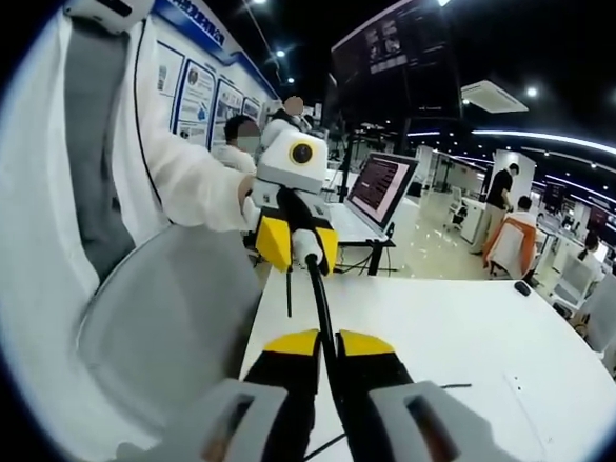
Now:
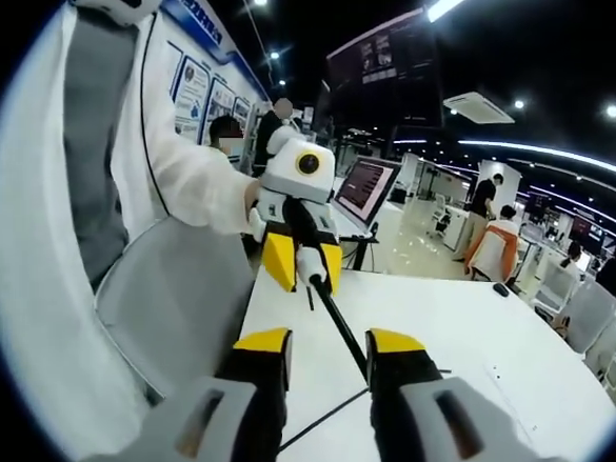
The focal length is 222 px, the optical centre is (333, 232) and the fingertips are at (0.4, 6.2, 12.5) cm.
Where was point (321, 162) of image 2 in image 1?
[314, 152]
